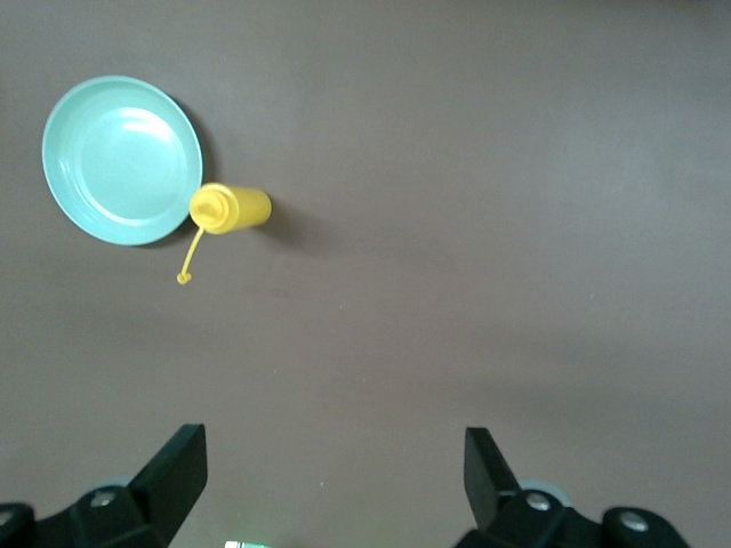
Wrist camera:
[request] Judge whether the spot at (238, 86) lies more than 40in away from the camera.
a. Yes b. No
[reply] b.
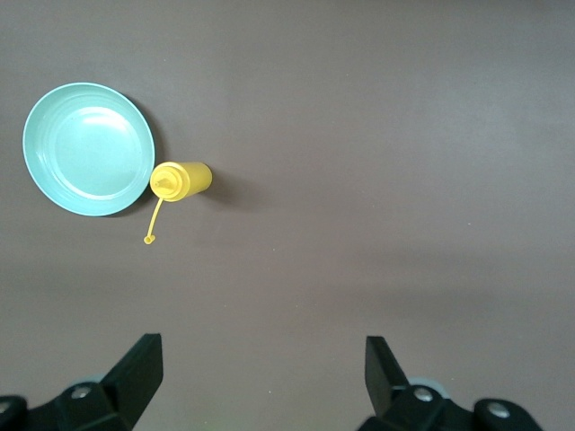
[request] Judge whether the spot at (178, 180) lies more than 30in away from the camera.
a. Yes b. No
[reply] b.
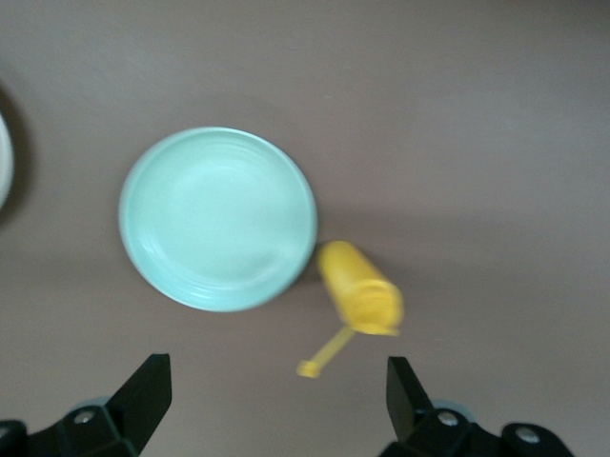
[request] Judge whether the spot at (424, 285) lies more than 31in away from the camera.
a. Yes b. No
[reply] b.
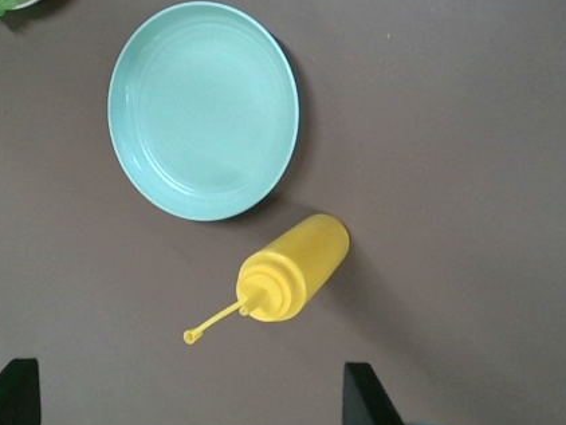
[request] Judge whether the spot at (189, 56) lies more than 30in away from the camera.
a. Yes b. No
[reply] b.
